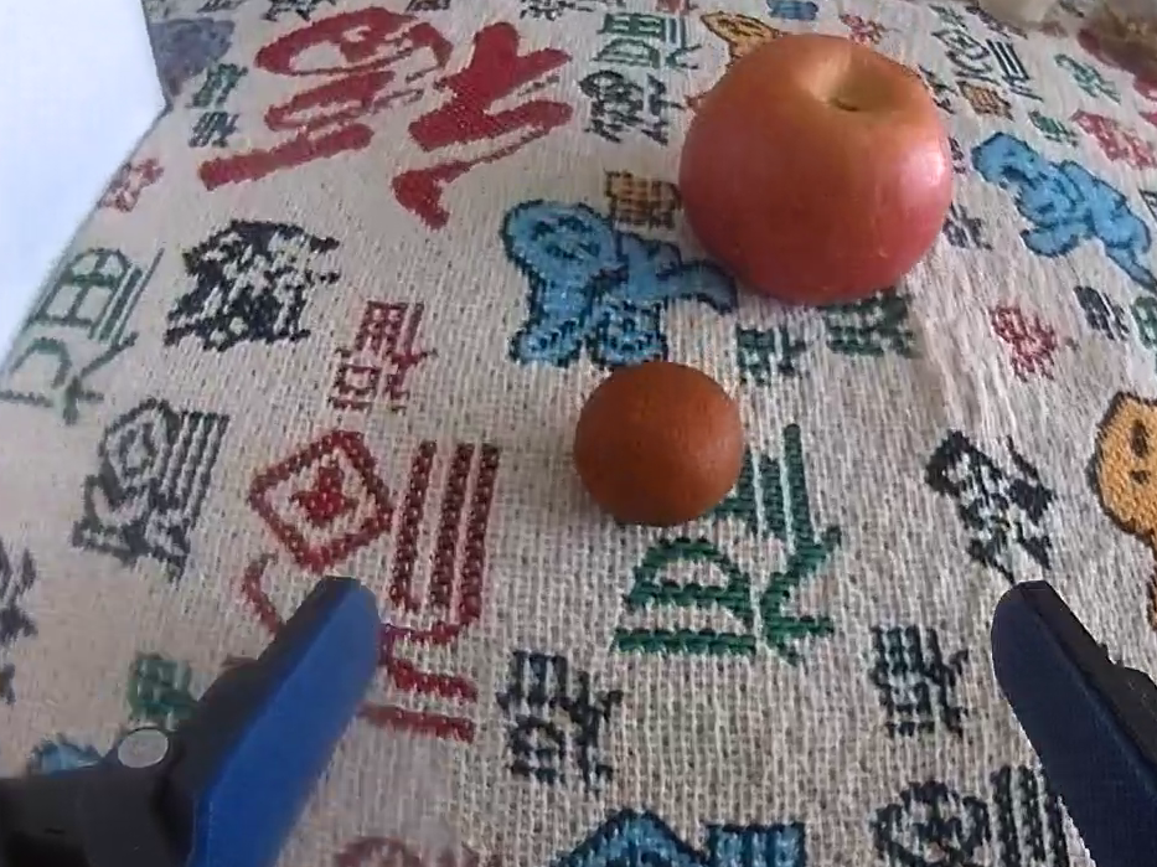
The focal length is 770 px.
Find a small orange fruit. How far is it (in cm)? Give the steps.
Position in the image: (655, 429)
Endpoints: (574, 443), (743, 443)
Apparent size = 743 - 574 = 169 px
Physical size: about 3.1 cm
Distance from the camera = focal length * physical size / apparent size = 770 * 3.1 / 169 = 14.1 cm
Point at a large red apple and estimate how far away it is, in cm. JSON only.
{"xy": [814, 161], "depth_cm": 16.2}
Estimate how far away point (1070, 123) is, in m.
0.29
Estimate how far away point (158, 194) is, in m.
0.19
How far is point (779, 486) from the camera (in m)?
0.16
